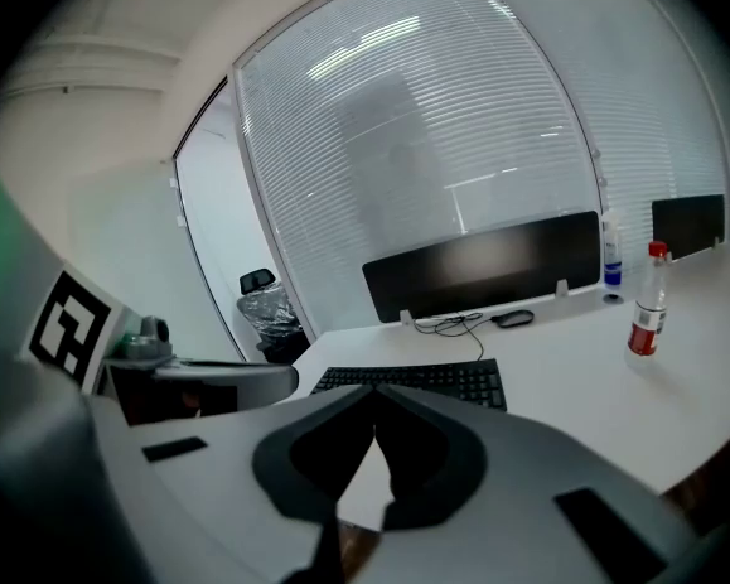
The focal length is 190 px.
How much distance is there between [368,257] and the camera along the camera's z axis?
0.693 metres

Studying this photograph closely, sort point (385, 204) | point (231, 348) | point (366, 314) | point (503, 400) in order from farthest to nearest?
point (231, 348)
point (366, 314)
point (385, 204)
point (503, 400)

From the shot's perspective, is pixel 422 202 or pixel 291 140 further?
pixel 291 140

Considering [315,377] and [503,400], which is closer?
[503,400]

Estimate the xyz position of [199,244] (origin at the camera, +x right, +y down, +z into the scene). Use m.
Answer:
(-1.348, -0.392, 1.257)

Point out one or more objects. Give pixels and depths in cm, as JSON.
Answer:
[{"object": "mouse", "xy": [512, 318], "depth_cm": 44.9}]

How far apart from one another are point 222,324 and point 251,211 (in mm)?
1348

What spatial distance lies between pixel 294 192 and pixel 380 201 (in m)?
0.374

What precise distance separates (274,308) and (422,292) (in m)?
1.458

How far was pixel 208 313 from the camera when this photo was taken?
120.6 cm

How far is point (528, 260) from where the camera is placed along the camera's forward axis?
460mm

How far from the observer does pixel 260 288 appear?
1675 millimetres

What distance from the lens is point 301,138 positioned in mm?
623

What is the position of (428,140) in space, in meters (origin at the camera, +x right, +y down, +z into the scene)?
(0.195, -0.477, 0.488)

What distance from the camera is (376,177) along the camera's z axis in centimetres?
58.7

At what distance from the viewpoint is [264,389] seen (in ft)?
0.389

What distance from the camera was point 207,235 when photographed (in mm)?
1456

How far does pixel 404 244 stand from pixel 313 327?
0.587 meters
